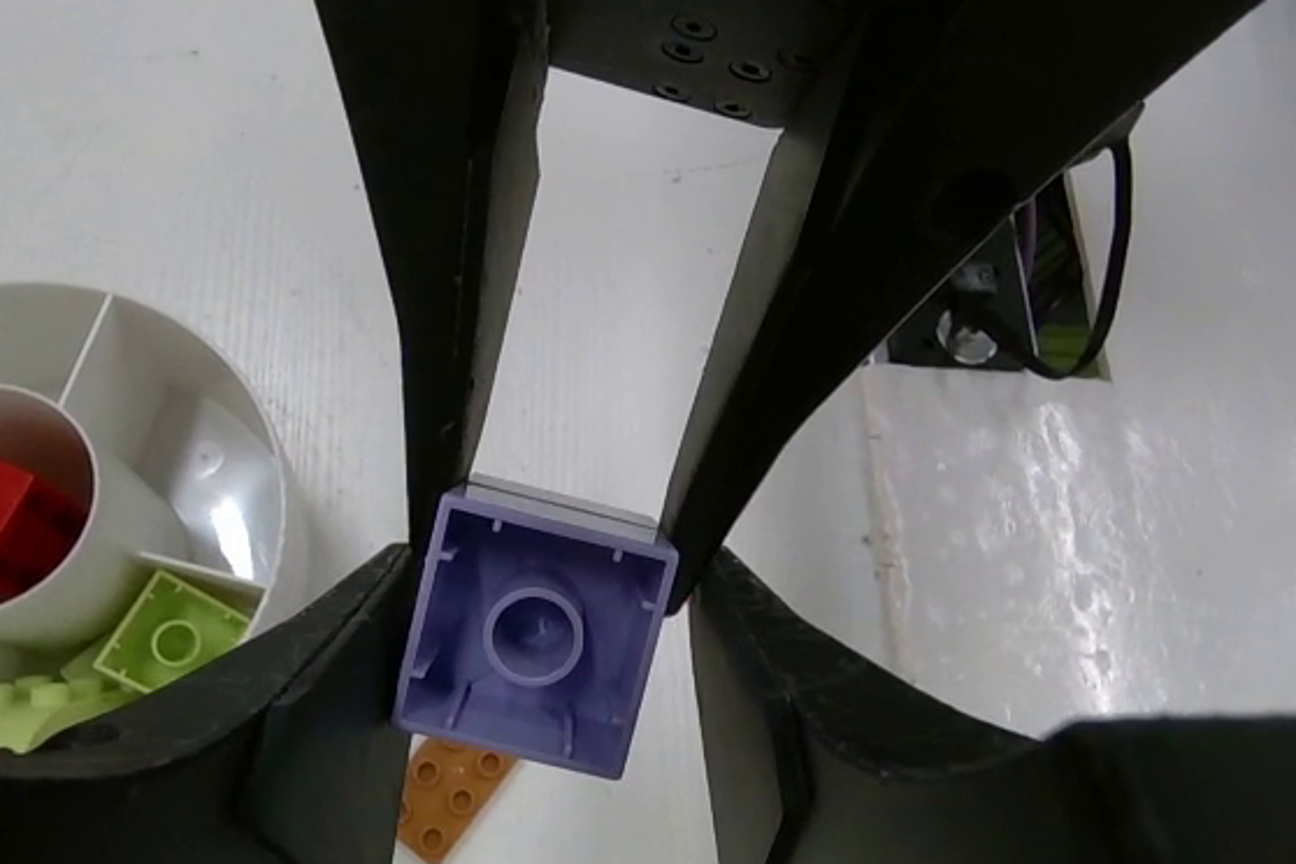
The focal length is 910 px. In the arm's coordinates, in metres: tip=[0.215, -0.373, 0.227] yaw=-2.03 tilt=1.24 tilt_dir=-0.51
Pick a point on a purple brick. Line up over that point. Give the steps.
Purple brick: at (533, 635)
Going straight down, the gripper lands at: (554, 564)
Offset right in the picture ≈ -0.005 m
Offset up in the picture ≈ -0.015 m
Picture right, in the arm's axes = (cos(yaw), sin(yaw)) = (cos(-2.03), sin(-2.03)) = (-0.443, -0.896)
Picture up, in the arm's axes = (-sin(yaw), cos(yaw)) = (0.896, -0.443)
Move = offset right * picture right + offset up * picture up = -0.005 * (-0.443, -0.896) + (-0.015) * (0.896, -0.443) = (-0.011, 0.011) m
New position = tip + move = (0.215, -0.373) + (-0.011, 0.011) = (0.204, -0.362) m
Length of the move = sqrt((-0.011)^2 + 0.011^2) = 0.016 m
Lined up before the move (within 0.02 m)? 0.016 < 0.02, so yes
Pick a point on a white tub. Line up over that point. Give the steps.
White tub: at (189, 396)
Going straight down, the gripper lands at: (554, 564)
Offset right in the picture ≈ -0.120 m
Offset up in the picture ≈ 0.105 m
Picture right, in the arm's axes = (cos(yaw), sin(yaw)) = (cos(-2.03), sin(-2.03)) = (-0.443, -0.896)
Picture up, in the arm's axes = (-sin(yaw), cos(yaw)) = (0.896, -0.443)
Move = offset right * picture right + offset up * picture up = -0.120 * (-0.443, -0.896) + 0.105 * (0.896, -0.443) = (0.147, 0.061) m
New position = tip + move = (0.215, -0.373) + (0.147, 0.061) = (0.362, -0.312) m
Length of the move = sqrt(0.147^2 + 0.061^2) = 0.159 m
Lined up before the move (within 0.02 m)? 0.159 >= 0.02, so no
